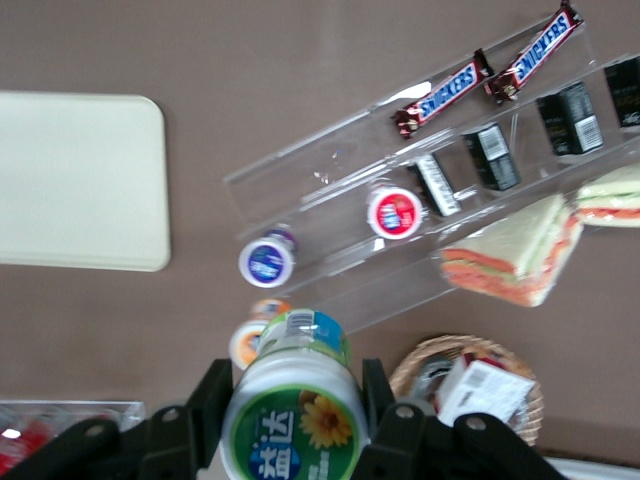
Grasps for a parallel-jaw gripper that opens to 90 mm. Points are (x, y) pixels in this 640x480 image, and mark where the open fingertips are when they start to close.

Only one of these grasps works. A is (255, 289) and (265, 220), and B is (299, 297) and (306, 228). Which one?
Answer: A

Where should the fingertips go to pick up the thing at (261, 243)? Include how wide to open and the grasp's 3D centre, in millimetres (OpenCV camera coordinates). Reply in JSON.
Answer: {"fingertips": [[246, 236], [296, 277]], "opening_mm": 78, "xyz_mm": [-63, 20, 459]}

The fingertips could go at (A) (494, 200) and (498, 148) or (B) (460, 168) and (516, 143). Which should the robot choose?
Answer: B

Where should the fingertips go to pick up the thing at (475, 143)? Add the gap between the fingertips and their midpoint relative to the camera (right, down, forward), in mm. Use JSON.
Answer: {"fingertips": [[454, 156], [524, 164]], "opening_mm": 81, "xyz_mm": [193, -94, 448]}

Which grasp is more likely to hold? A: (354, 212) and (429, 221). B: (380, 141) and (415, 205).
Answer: A

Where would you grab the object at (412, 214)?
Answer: [[366, 232], [418, 188]]

